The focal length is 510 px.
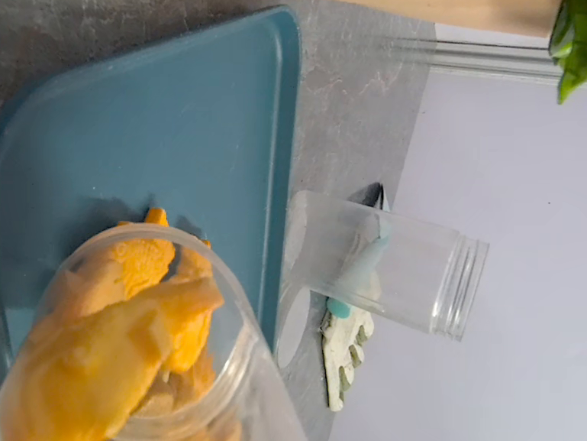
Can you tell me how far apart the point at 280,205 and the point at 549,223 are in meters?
0.64

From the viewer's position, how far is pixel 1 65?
0.406 ft

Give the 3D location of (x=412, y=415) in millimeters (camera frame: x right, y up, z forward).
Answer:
(163, -276, 895)

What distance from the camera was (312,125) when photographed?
39.6 centimetres

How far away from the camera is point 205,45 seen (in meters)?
0.22

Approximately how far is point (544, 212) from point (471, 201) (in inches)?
3.44

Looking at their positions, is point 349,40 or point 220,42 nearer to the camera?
point 220,42

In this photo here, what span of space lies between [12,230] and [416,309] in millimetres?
275

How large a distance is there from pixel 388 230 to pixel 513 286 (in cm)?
56.3

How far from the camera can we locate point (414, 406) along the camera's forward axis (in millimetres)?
896

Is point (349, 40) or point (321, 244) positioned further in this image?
point (349, 40)

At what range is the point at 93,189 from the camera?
0.17m

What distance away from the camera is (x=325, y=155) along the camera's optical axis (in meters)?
0.45

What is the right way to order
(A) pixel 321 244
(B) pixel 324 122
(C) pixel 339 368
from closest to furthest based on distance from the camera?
(A) pixel 321 244, (B) pixel 324 122, (C) pixel 339 368

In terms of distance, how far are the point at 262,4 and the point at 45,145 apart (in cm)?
16.0

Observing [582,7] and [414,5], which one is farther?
[414,5]

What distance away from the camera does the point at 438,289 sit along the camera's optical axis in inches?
14.00

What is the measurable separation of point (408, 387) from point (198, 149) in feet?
2.44

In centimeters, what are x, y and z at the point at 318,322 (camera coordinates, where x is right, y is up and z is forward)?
(1.9, -9.9, 57.5)

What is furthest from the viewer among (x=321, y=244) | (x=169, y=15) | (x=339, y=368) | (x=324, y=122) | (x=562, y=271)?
(x=562, y=271)

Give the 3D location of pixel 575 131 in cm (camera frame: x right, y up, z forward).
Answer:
(36.6, 11.9, 87.0)

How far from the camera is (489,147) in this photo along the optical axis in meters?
0.89

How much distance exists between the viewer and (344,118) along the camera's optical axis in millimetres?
473
